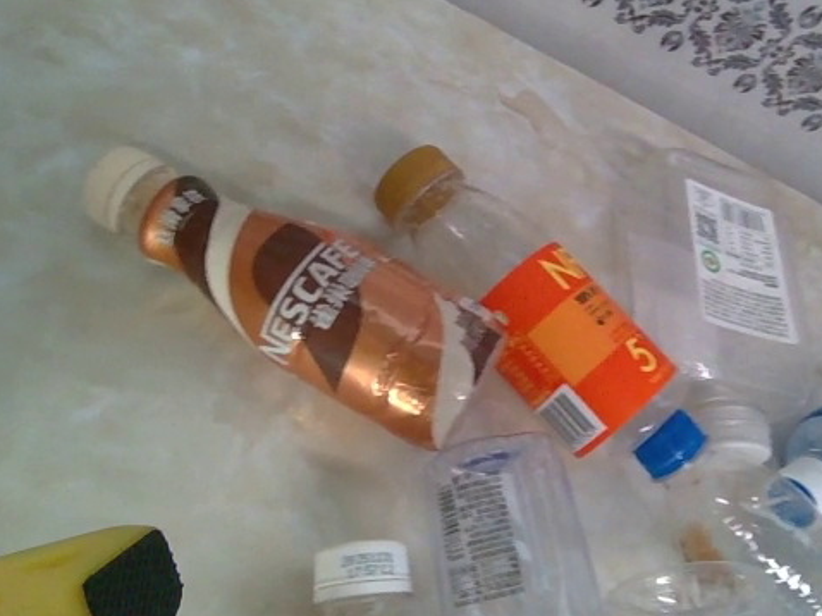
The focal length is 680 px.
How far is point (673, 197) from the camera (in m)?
0.35
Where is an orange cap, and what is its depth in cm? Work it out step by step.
Pixel: (422, 166)
Edge pixels: (385, 216), (446, 156)
Apparent span = sqrt((446 - 385)^2 + (216 - 156)^2) = 86 px
Actual span ≈ 3.9 cm
Distance = focal length * actual span / apparent span = 680 * 3.9 / 86 = 30.8 cm
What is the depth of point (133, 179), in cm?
24.6
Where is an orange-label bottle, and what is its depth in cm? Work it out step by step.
Pixel: (578, 360)
Edge pixels: (504, 279), (632, 417)
Apparent span = sqrt((632 - 504)^2 + (417 - 279)^2) = 188 px
Actual span ≈ 7.4 cm
Distance = focal length * actual span / apparent span = 680 * 7.4 / 188 = 26.8 cm
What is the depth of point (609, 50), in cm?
44.5
